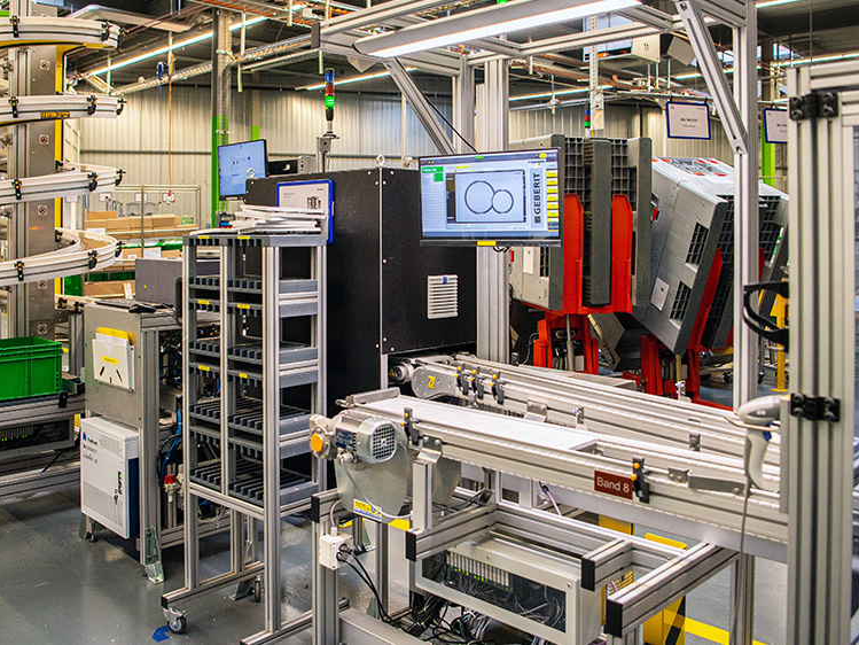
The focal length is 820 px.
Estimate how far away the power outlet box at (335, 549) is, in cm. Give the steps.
Opposite edges: (335, 534), (335, 569)
Real span ≈ 11.3 cm
Apparent span = 569 - 534 = 35 px
Depth = focal length × real span / apparent span = 820 × 11.3 / 35 = 264.7 cm
